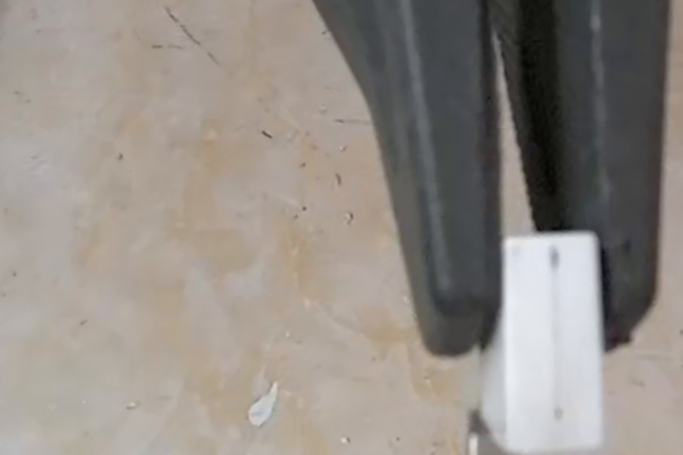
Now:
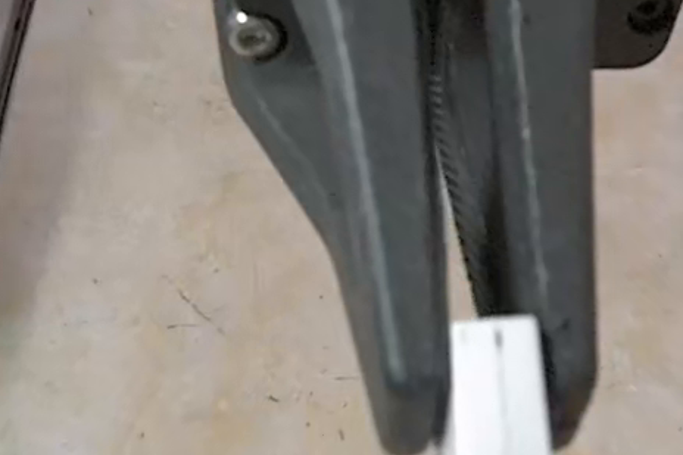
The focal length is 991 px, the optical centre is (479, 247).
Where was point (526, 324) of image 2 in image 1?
moved
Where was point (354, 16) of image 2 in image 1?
moved
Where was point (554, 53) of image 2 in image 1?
moved
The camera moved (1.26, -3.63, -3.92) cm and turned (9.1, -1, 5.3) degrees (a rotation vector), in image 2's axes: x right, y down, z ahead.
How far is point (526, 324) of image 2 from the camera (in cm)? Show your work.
In image 1: it moved, so can't triangulate
Depth ≈ 8.4 cm
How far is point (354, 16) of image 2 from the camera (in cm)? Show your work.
In image 1: it moved, so can't triangulate
Depth ≈ 9.0 cm
